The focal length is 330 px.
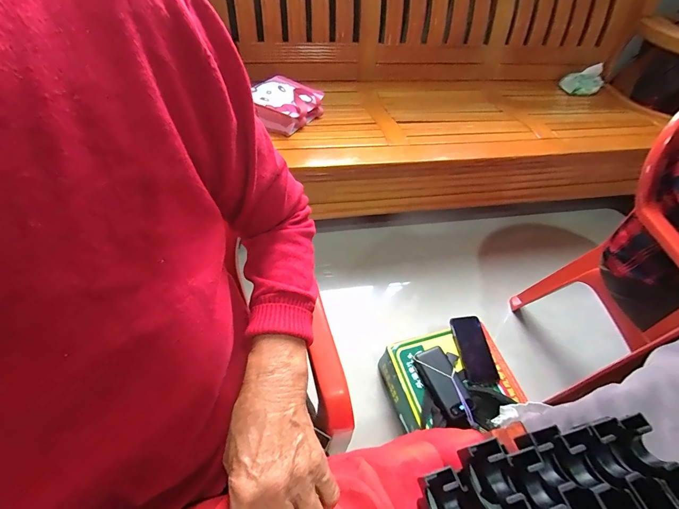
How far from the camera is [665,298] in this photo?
0.579 meters

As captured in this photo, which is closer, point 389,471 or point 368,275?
point 389,471

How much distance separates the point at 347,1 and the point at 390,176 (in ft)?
2.250

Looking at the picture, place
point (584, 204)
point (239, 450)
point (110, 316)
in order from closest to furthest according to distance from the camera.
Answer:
point (110, 316) → point (239, 450) → point (584, 204)

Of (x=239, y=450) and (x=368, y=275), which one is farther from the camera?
(x=368, y=275)

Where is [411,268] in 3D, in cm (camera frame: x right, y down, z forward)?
(25.4, 5.0, 115.7)

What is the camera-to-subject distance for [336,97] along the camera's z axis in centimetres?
120.4

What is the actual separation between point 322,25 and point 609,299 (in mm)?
1228

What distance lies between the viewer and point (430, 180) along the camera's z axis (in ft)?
3.368

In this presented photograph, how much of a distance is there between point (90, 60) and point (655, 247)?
78.5 centimetres

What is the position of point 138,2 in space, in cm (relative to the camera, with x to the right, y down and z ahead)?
(-9.5, -11.9, 15.5)

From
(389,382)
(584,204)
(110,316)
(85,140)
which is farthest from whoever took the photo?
(584,204)

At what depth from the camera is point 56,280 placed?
0.473 feet

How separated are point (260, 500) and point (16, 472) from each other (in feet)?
0.447

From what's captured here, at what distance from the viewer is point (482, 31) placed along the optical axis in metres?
1.385

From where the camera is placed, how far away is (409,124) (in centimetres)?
109.3

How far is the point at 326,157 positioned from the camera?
101.8 cm

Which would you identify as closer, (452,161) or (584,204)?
(452,161)

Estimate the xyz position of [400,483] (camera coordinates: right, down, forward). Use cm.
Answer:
(5.5, 20.4, 29.3)

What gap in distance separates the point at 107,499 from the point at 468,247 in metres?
1.189

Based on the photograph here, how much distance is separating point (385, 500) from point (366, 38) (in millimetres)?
1439

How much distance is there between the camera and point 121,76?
0.506 ft

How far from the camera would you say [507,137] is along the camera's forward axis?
1040 mm
